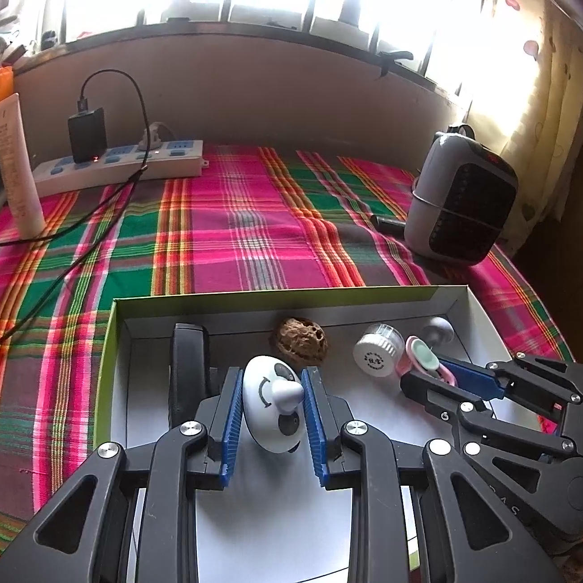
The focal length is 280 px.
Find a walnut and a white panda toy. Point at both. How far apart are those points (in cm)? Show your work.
Walnut: pixel (298, 339), depth: about 13.8 cm
White panda toy: pixel (273, 393), depth: about 10.9 cm
Gap in the image plane: about 2.3 cm
Depth gap = 13.8 - 10.9 = 2.9 cm
Straight-line distance = sqrt(gap in the image plane^2 + depth gap^2) = sqrt(2.3^2 + 2.9^2) = 3.7 cm
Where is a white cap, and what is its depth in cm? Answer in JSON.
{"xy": [378, 355], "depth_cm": 14.3}
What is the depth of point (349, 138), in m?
0.453
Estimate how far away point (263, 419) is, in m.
0.106
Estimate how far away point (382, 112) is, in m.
0.420
